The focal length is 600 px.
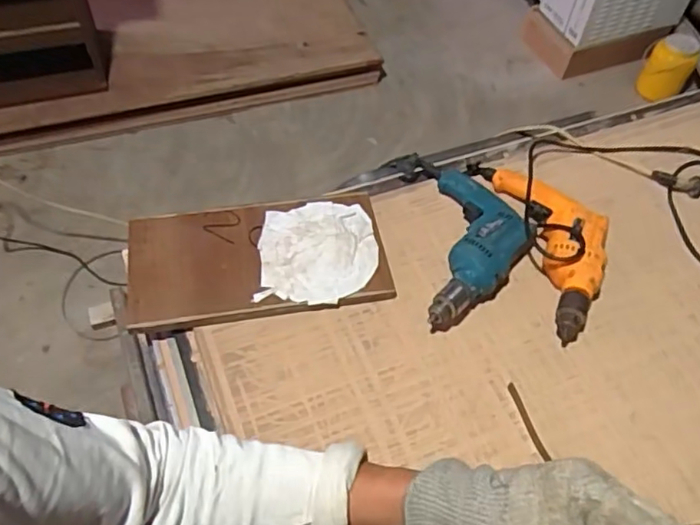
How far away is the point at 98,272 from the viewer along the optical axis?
65.02 inches

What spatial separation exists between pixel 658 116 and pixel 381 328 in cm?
70.6

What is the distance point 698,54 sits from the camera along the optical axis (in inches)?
78.27

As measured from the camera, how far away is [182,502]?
1.327 ft

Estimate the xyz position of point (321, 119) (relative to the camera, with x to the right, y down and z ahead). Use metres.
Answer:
(-0.096, -0.490, 2.040)

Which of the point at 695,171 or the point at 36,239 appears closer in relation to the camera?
the point at 695,171

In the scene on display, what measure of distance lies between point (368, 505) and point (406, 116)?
1.793 meters

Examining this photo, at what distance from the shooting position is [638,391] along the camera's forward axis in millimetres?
818

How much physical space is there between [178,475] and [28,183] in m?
1.757

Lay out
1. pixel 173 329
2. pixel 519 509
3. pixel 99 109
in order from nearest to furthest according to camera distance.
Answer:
pixel 519 509
pixel 173 329
pixel 99 109

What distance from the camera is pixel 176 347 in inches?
33.13

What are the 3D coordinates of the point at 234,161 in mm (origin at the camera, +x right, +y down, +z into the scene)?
(-390, -340, 2011)

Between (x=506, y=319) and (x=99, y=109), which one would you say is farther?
(x=99, y=109)

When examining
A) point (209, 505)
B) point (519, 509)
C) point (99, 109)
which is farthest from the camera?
point (99, 109)

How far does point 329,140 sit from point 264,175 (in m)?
0.250

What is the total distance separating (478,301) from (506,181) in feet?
0.760

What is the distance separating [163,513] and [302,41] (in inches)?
77.41

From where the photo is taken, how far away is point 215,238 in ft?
2.971

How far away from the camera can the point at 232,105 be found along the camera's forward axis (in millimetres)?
1990

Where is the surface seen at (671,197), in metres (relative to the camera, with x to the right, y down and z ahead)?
(0.545, -0.110, 1.011)

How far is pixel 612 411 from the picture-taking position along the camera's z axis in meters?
0.800

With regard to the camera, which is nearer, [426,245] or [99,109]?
[426,245]

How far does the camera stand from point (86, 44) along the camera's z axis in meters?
1.821
